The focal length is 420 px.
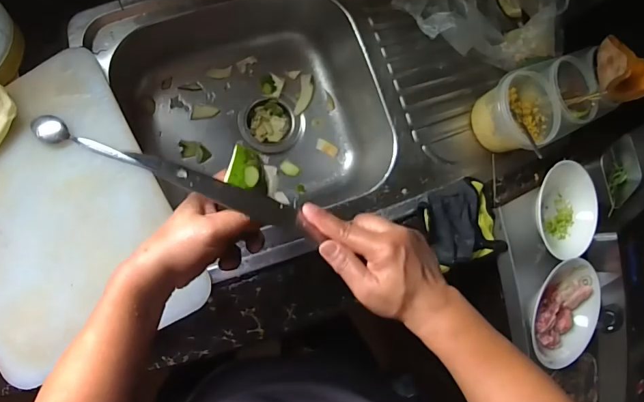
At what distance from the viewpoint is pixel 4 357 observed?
0.423 m

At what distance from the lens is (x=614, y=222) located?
22.50 inches

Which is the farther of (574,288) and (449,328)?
(574,288)

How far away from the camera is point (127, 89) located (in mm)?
669

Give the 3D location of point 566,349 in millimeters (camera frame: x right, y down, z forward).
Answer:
(414, 258, 586)

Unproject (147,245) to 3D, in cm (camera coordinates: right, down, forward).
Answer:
(-16.3, 4.5, 37.1)

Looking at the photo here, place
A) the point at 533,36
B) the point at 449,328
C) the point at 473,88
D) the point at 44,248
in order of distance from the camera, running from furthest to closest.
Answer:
1. the point at 473,88
2. the point at 533,36
3. the point at 44,248
4. the point at 449,328

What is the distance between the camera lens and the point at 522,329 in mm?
622

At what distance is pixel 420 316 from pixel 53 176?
0.474 m

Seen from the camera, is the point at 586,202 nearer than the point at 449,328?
No

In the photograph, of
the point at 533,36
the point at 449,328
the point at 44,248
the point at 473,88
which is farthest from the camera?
the point at 473,88

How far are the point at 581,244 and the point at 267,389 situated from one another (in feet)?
1.805

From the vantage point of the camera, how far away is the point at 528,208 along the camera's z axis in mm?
619

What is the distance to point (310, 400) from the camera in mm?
361

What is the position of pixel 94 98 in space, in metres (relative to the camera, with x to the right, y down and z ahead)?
(-0.295, -0.130, 0.477)

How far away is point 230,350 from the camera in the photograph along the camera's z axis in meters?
0.546

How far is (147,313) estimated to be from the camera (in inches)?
14.81

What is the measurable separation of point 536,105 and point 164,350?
68.2cm

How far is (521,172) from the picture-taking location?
676mm

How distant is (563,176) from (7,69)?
0.887 meters

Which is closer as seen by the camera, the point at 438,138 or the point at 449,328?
the point at 449,328

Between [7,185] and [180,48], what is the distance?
1.324 ft

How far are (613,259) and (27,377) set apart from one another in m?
0.898
